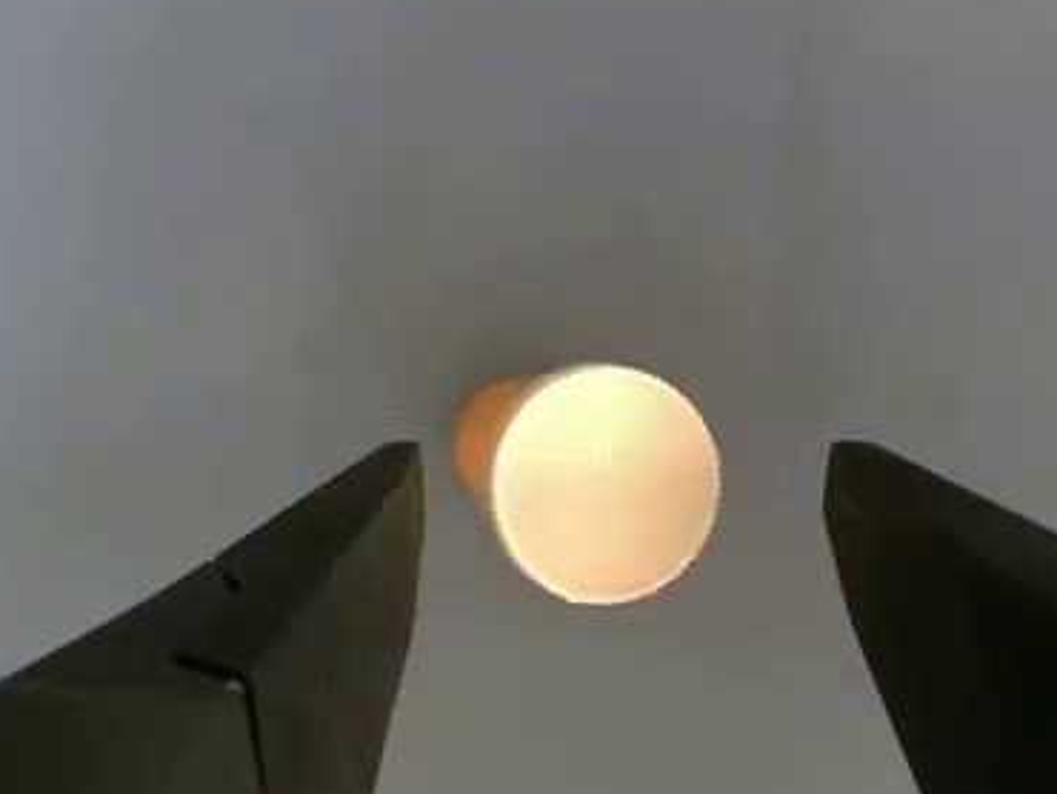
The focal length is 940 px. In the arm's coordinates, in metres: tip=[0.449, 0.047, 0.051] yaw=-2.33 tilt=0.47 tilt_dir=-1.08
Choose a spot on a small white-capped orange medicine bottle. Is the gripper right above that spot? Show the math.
Small white-capped orange medicine bottle: at (589, 481)
Going straight down, the gripper lands at: (651, 497)
Error right in the image ≈ -0.008 m
Error up in the image ≈ 0.002 m
Image right, in the arm's axes = (cos(yaw), sin(yaw)) = (cos(-2.33), sin(-2.33)) = (-0.688, -0.725)
Image up, in the arm's axes = (-sin(yaw), cos(yaw)) = (0.725, -0.688)
Move = error right × image right + error up × image up = -0.008 × (-0.688, -0.725) + 0.002 × (0.725, -0.688) = (0.007, 0.004) m
Goal = tip + move = (0.449, 0.047) + (0.007, 0.004) = (0.456, 0.051) m
Length of the move = √(0.007² + 0.004²) = 0.008 m
Lined up (within 0.02 m)? 0.008 < 0.02, so yes
